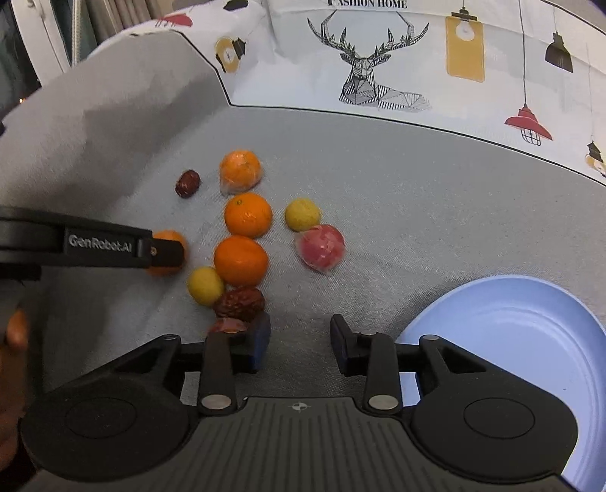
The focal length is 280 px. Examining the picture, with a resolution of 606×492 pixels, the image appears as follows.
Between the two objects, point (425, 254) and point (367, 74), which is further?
point (367, 74)

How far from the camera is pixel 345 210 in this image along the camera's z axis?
0.752ft

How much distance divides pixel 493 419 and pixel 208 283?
17.3 cm

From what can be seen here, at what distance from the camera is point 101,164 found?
0.21m

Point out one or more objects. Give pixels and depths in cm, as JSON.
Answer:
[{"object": "light blue plate", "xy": [511, 340], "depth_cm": 13.7}, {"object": "dark red date", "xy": [239, 302], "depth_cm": 16.8}, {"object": "deer-print pillow", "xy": [378, 56], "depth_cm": 33.5}, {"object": "wrapped red fruit", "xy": [321, 248], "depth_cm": 18.3}]

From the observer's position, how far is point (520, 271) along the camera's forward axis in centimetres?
17.0

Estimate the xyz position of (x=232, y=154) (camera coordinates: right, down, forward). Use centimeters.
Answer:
(-6.1, -9.0, 23.9)

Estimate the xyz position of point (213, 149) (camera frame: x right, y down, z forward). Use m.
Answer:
(-0.101, -0.124, 0.306)

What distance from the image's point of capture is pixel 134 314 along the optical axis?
0.19 meters

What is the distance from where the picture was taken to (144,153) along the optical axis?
0.872ft

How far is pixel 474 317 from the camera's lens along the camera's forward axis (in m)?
0.14

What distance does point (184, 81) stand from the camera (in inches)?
10.70

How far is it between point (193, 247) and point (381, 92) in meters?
0.32

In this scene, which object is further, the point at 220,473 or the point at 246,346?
the point at 246,346

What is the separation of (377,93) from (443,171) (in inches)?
6.70

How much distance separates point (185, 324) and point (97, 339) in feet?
0.28

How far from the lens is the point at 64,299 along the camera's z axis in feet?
0.68

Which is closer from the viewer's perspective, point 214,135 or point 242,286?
point 242,286
